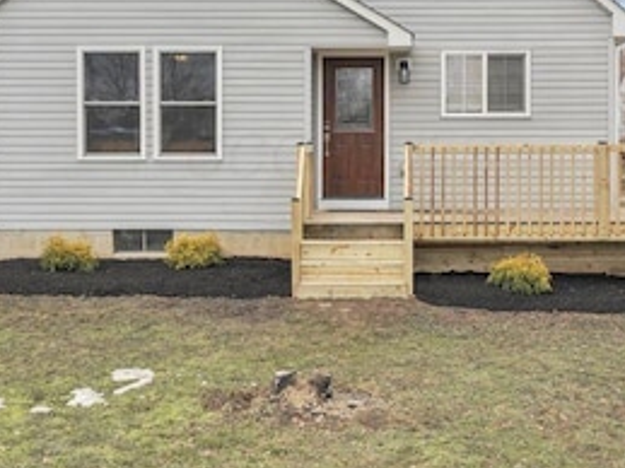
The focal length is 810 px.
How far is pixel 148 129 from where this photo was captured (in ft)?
33.0

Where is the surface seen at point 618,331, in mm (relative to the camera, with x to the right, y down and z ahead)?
(2764, 868, 7334)

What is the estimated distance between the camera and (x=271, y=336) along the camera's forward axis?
715cm

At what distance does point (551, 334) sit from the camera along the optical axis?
7.22 m

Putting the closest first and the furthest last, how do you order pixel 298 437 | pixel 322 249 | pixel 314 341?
pixel 298 437 < pixel 314 341 < pixel 322 249

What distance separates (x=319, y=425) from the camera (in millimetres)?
4997

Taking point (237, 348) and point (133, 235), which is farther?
point (133, 235)

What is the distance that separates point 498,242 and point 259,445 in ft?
16.9

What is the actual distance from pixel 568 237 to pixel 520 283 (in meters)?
0.94

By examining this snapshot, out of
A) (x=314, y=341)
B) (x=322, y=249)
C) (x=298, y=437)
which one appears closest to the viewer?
(x=298, y=437)

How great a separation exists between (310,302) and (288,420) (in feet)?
11.0

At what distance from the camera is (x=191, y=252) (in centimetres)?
971

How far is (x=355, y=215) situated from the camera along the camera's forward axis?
9.79 metres

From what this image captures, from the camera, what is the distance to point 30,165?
10.2 metres

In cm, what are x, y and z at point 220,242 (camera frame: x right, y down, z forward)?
(-113, 9, 1016)

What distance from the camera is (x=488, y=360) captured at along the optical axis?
252 inches

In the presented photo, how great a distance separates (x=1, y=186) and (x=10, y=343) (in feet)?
12.5

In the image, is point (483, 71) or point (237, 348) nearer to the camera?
point (237, 348)

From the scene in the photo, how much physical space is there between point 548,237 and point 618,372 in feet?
10.2

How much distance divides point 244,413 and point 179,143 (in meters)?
5.52

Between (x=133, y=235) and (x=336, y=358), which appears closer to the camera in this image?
(x=336, y=358)

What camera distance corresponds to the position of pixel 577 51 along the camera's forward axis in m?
10.3

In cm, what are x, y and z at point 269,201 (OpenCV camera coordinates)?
(-54, -42, 1016)
